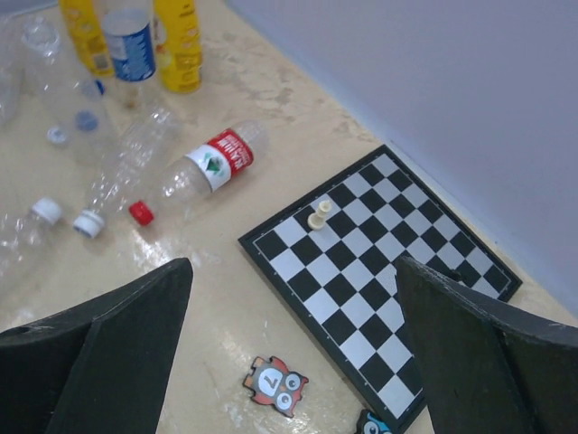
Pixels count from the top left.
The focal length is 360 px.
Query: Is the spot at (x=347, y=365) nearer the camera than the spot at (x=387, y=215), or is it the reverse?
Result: the spot at (x=347, y=365)
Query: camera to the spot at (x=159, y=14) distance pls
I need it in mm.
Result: about 488mm
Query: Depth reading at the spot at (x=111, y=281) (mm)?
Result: about 449mm
